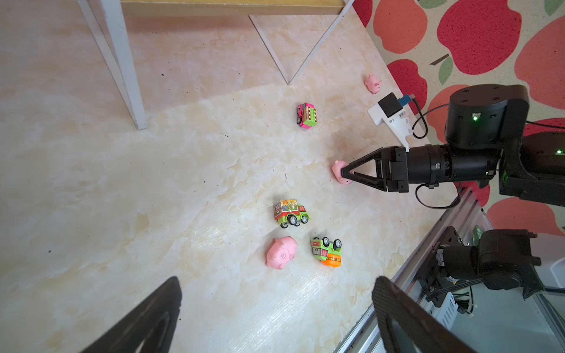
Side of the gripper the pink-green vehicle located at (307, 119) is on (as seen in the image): right
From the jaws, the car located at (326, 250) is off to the right as seen in the photo.
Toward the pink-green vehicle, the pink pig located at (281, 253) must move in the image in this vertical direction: up.
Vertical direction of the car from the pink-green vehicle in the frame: down
